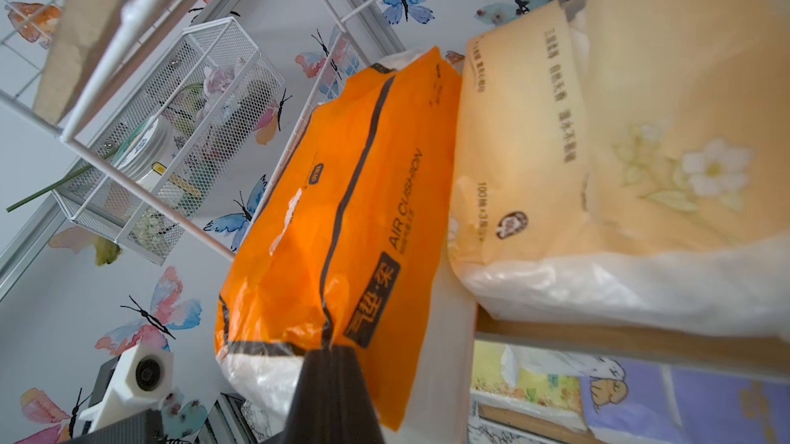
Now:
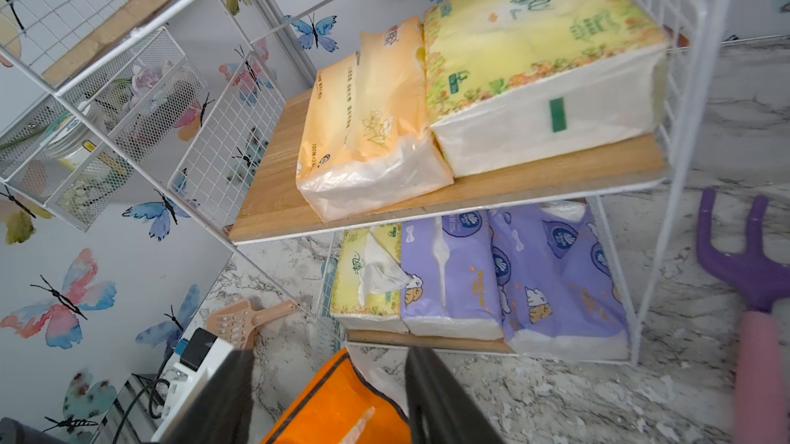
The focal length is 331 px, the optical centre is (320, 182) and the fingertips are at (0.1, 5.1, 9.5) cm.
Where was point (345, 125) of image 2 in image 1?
[562, 155]
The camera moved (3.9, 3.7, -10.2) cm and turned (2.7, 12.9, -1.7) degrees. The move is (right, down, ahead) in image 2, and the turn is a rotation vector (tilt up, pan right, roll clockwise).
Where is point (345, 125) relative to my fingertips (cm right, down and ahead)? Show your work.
In image 1: (562, 155)
Lens distortion: small
Corrected for the turn = (562, 155) rotated by (-2.7, -12.9, 1.7) degrees = (462, 178)
Disparity in x = 462 − 345 = 117 px
Pixels from centre = 462 − 320 = 142 px
Depth = (focal length × move right − pixels from centre × move ahead) / disparity = (331 × 3.9 − 142 × (-10.2)) / 117 = (1290.9 − (-1448.4)) / 117 = 2739.3 / 117 = 23.4 cm
Right of the camera ≈ 1.8 cm
Down from the camera ≈ -3.7 cm
From the fingertips = (right, down, depth) − fingertips = (1.8, -3.7, 23.4) − (0.1, 5.1, 9.5) = (1.7, -8.8, 13.9) cm
Would the fingertips close on that exact spot? no
